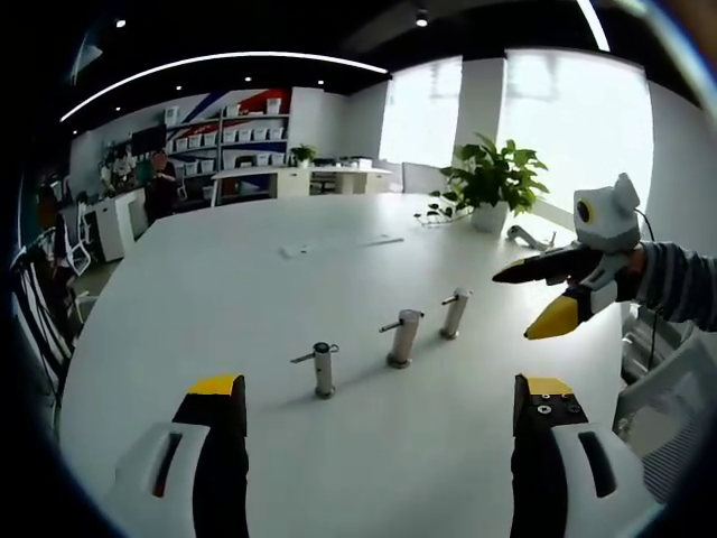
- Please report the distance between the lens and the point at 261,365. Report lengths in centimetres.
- About 21.6 centimetres.
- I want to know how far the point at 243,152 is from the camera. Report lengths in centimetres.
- That's 390.4 centimetres.
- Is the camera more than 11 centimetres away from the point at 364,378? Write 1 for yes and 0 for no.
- 1
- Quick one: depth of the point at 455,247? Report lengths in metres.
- Around 0.602 metres.
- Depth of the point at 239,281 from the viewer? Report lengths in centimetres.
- Roughly 34.9 centimetres.
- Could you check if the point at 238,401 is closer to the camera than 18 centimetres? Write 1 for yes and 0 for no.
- 1
